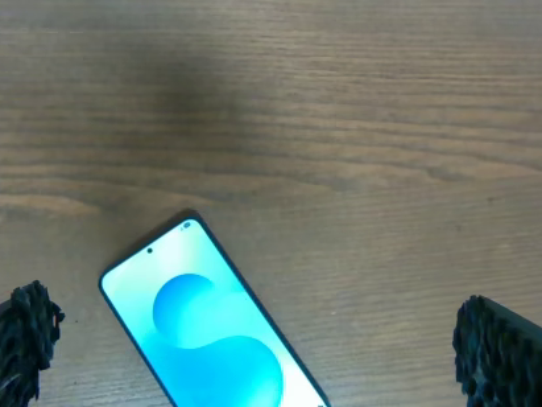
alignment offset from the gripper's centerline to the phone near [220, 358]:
left: 0.02 metres / down: 0.14 metres
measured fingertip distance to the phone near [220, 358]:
0.18 metres
